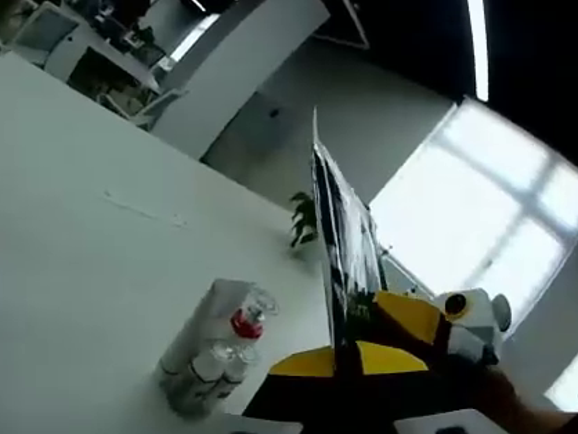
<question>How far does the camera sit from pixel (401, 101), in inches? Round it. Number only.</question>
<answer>112</answer>
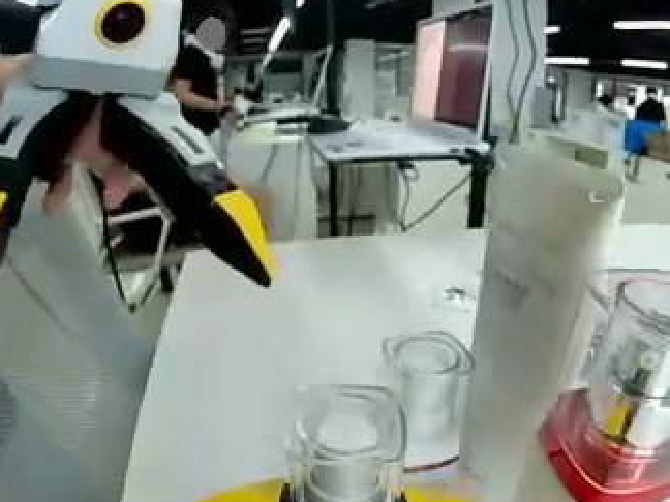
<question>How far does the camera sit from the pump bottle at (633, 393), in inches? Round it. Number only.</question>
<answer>3</answer>
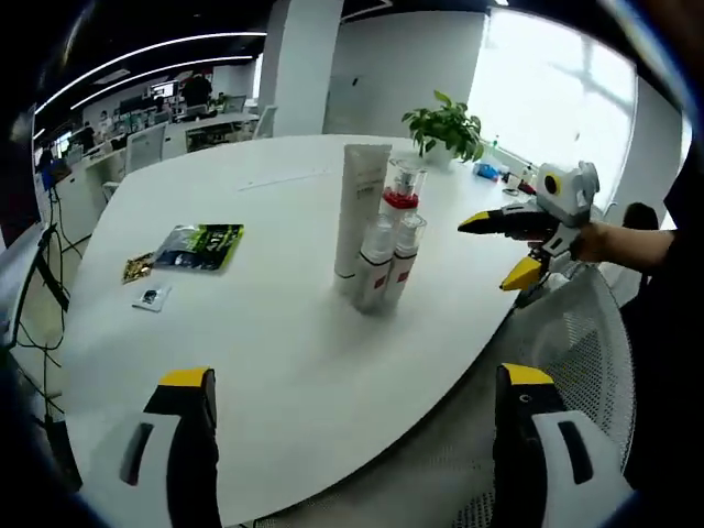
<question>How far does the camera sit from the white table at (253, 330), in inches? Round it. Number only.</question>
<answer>10</answer>
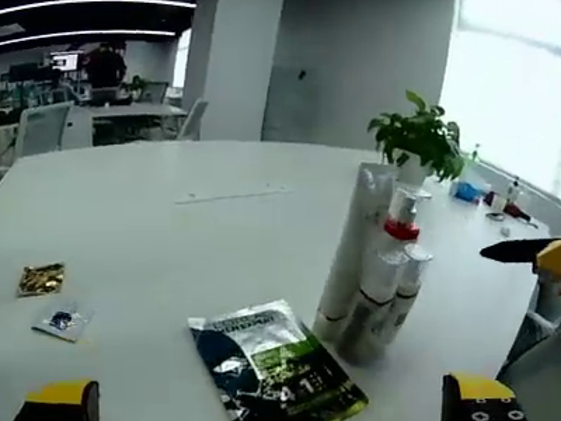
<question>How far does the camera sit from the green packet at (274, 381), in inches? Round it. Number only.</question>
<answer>9</answer>
